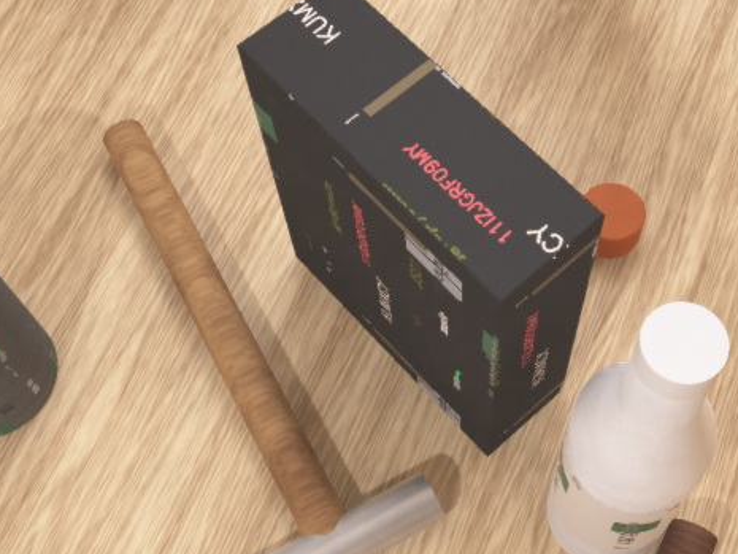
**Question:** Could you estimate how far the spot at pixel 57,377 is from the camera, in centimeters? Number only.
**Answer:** 64.7

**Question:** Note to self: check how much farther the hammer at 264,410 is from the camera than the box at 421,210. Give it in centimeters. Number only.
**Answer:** 15.5

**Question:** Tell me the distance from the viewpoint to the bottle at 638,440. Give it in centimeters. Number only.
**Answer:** 43.2

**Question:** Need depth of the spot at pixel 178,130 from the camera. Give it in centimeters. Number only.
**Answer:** 71.1

